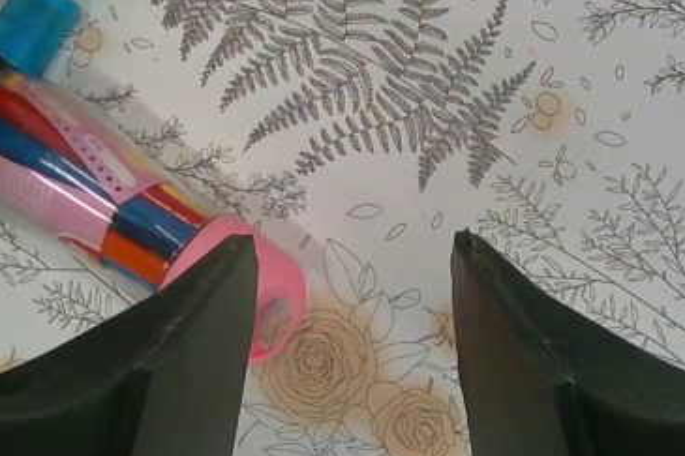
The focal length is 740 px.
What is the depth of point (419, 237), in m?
0.27
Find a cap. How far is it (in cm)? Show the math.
Pixel: (27, 34)
Endpoints: (2, 6), (60, 44)
Apparent span = √((60 - 2)² + (44 - 6)²) = 69 px
Actual span ≈ 2.8 cm
Distance from the camera = focal length · actual span / apparent span = 740 · 2.8 / 69 = 30.0 cm
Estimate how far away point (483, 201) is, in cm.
26.4
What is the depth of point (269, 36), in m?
0.28
